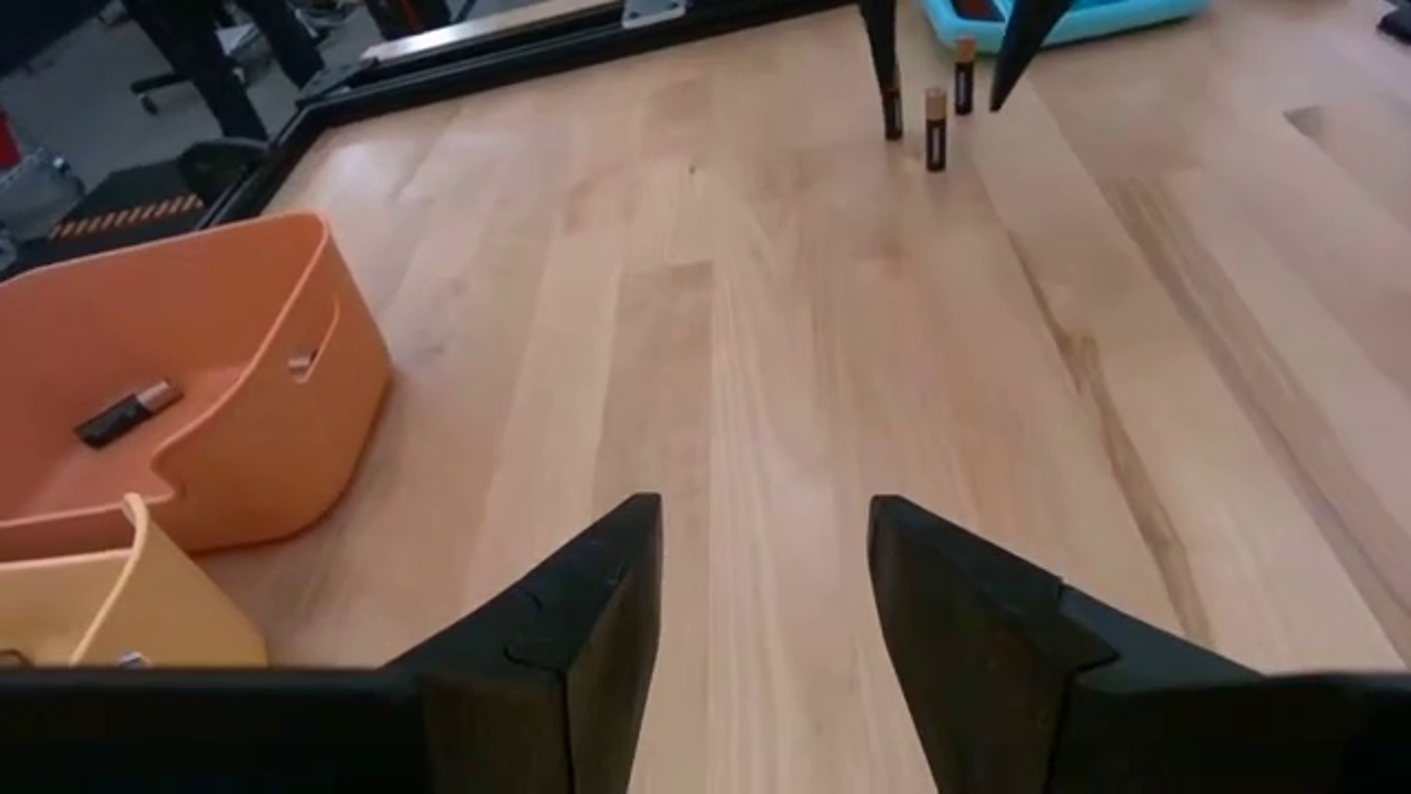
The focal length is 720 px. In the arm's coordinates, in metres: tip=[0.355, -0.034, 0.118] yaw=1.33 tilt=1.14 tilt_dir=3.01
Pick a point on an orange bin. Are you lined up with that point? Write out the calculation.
Orange bin: at (223, 309)
Going straight down, the gripper lands at: (850, 783)
Error right in the image ≈ -0.281 m
Error up in the image ≈ 0.222 m
Image right, in the arm's axes = (cos(yaw), sin(yaw)) = (cos(1.33), sin(1.33)) = (0.238, 0.971)
Image up, in the arm's axes = (-sin(yaw), cos(yaw)) = (-0.971, 0.238)
Move = error right * image right + error up * image up = -0.281 * (0.238, 0.971) + 0.222 * (-0.971, 0.238) = (-0.282, -0.220) m
Target = tip + move = (0.355, -0.034) + (-0.282, -0.220) = (0.073, -0.254) m
Length of the move = sqrt((-0.282)^2 + (-0.220)^2) = 0.358 m
Lined up (within 0.02 m)? 0.358 >= 0.02, so no
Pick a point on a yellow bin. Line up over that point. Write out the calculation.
Yellow bin: at (67, 603)
Going straight down, the gripper lands at: (850, 783)
Error right in the image ≈ -0.284 m
Error up in the image ≈ 0.071 m
Image right, in the arm's axes = (cos(yaw), sin(yaw)) = (cos(1.33), sin(1.33)) = (0.238, 0.971)
Image up, in the arm's axes = (-sin(yaw), cos(yaw)) = (-0.971, 0.238)
Move = error right * image right + error up * image up = -0.284 * (0.238, 0.971) + 0.071 * (-0.971, 0.238) = (-0.137, -0.259) m
Target = tip + move = (0.355, -0.034) + (-0.137, -0.259) = (0.218, -0.293) m
Length of the move = sqrt((-0.137)^2 + (-0.259)^2) = 0.293 m
Lined up before moving (within 0.02 m)? 0.293 >= 0.02, so no
